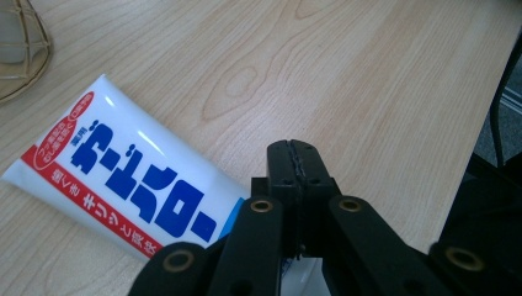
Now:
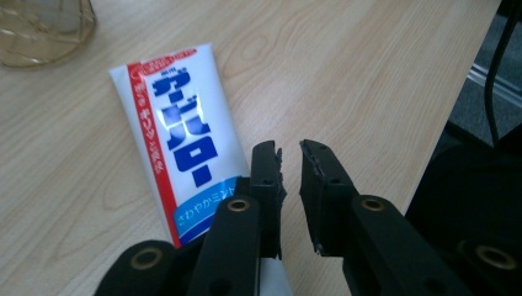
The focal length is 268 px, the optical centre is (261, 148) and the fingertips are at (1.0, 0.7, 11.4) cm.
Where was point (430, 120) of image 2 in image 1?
[445, 171]
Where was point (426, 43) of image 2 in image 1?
[440, 75]
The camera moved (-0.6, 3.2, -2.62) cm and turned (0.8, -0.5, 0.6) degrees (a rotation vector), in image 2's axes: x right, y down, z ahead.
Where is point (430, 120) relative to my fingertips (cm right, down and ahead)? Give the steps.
Same point in image 1: (445, 171)
Lens distortion: small
With the camera's turn undone = (445, 171) rotated by (-0.8, 0.5, -0.6) degrees = (449, 173)
Shift in y = 173 - 120 = 53 px
Pixels from centre = 173 - 148 = 25 px
Depth = (focal length * move down - pixels from centre * move ahead) / shift = (268 * 3.2 - 25 * (-2.62)) / 53 = (857.6 - (-65.5)) / 53 = 923.1 / 53 = 17.4 cm
Right of the camera = (x - centre x) * depth / focal length = (430 - 261) * 17.4 / 268 = 11.0 cm
Down from the camera = (y - centre y) * depth / focal length = (120 - 148) * 17.4 / 268 = -1.8 cm
Offset = (right, down, depth) - fingertips = (11.0, -1.8, 17.4) - (1.0, 0.7, 11.4) = (10.0, -2.5, 6.0) cm
If I closed now, would that point be between the fingertips? no
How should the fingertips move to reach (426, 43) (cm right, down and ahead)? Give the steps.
Same point in image 1: (440, 75)
Lens distortion: small
With the camera's turn undone = (440, 75) rotated by (-0.8, 0.5, -0.6) degrees = (442, 77)
Shift in y = 77 - 43 = 34 px
Pixels from centre = 77 - 148 = -71 px
Depth = (focal length * move down - pixels from centre * move ahead) / shift = (268 * 3.2 - (-71) * (-2.62)) / 34 = (857.6 - 186.02) / 34 = 671.58 / 34 = 19.8 cm
Right of the camera = (x - centre x) * depth / focal length = (426 - 261) * 19.8 / 268 = 12.2 cm
Down from the camera = (y - centre y) * depth / focal length = (43 - 148) * 19.8 / 268 = -7.8 cm
Offset = (right, down, depth) - fingertips = (12.2, -7.8, 19.8) - (1.0, 0.7, 11.4) = (11.2, -8.5, 8.4) cm
If I closed now, would that point be between the fingertips? no
